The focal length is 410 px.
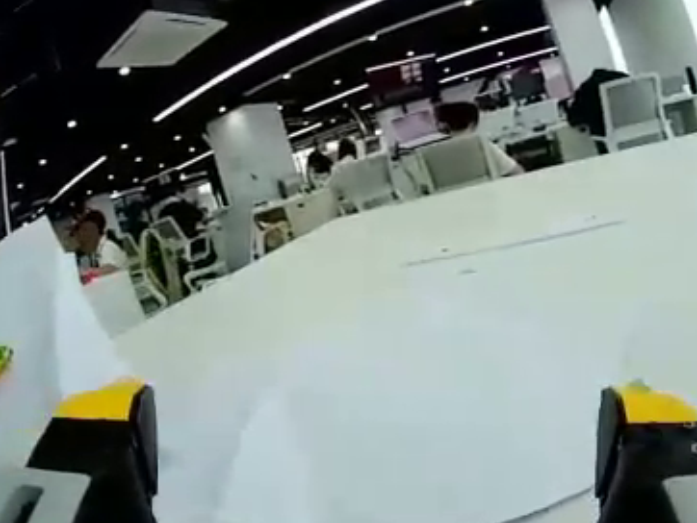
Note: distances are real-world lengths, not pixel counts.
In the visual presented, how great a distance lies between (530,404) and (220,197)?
5.34 metres

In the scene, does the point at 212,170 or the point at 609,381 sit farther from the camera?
the point at 212,170

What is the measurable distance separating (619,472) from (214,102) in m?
5.66

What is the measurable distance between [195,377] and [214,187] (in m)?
5.25

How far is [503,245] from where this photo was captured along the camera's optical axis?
0.48m

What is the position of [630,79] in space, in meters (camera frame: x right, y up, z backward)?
(1.672, 1.037, -1.799)

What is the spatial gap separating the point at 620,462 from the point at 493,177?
8.028 ft

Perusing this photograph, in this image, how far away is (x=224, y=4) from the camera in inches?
124.20

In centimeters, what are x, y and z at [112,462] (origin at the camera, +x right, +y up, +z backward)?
(-5.6, -4.9, -7.6)

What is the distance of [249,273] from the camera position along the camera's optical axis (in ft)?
2.71

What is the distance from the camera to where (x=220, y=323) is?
0.53 metres

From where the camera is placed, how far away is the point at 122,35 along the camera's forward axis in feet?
8.48

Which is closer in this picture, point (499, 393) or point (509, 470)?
point (509, 470)

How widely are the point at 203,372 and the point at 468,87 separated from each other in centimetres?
583.0

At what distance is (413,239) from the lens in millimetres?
679

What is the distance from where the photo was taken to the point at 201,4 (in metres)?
2.89

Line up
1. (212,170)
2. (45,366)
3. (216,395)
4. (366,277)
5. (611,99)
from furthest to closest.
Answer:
(212,170) > (611,99) > (366,277) > (216,395) > (45,366)

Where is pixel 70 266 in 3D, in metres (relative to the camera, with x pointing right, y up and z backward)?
(-0.276, -0.014, -0.335)

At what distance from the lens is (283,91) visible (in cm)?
518.5

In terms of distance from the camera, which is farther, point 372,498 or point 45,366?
point 45,366

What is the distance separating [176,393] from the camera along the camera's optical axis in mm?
343

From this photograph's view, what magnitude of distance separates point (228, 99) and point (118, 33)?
8.049 feet

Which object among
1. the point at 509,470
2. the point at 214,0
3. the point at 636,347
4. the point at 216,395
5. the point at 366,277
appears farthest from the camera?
the point at 214,0
